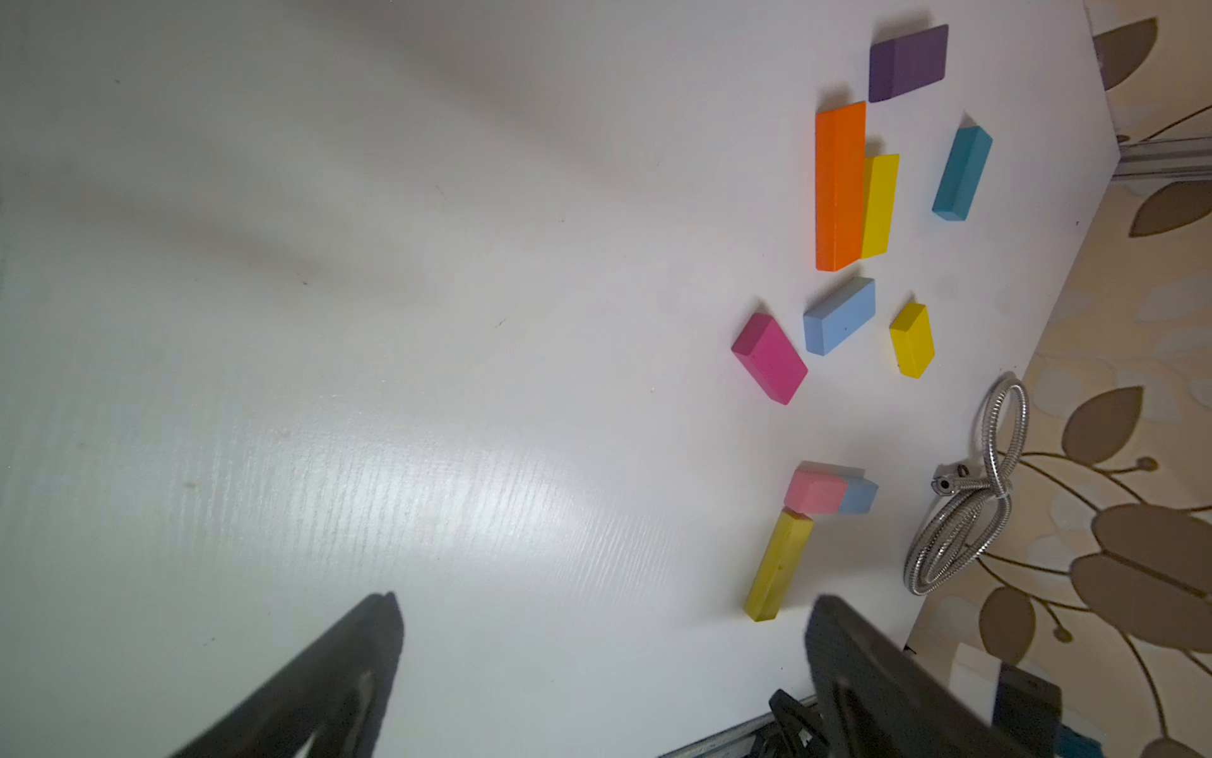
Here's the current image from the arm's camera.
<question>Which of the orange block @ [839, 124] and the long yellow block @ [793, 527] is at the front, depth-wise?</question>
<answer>the orange block</answer>
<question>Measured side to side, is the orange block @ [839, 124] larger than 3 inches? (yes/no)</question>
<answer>no</answer>
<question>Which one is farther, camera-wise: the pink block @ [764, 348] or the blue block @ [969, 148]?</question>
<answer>the blue block</answer>
